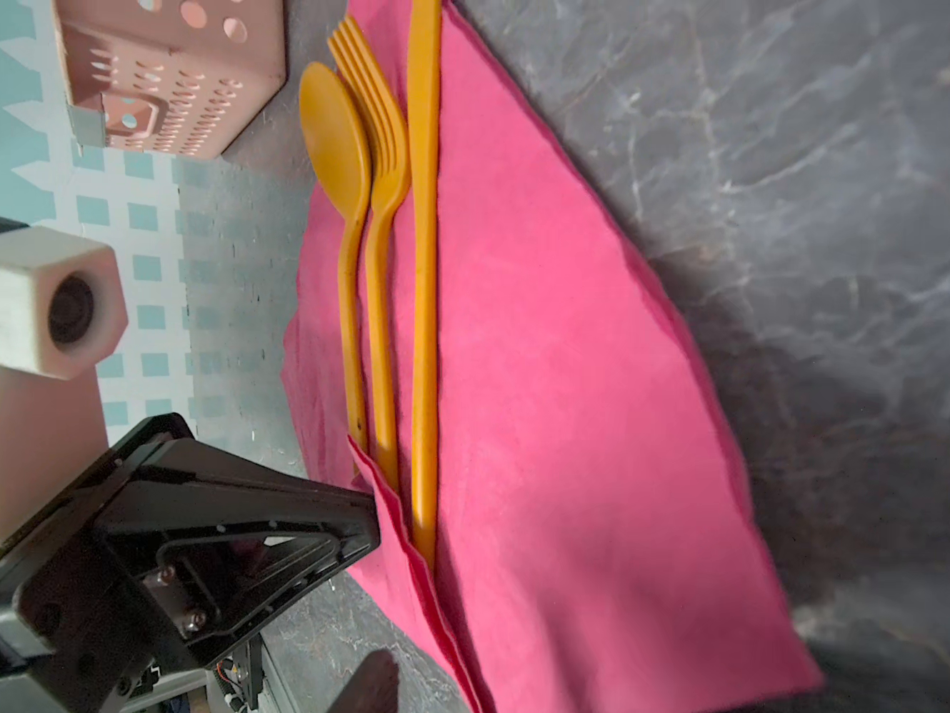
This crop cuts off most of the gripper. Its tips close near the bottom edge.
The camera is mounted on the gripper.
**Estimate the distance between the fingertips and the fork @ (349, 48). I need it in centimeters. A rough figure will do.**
The fork @ (349, 48) is 16 cm away.

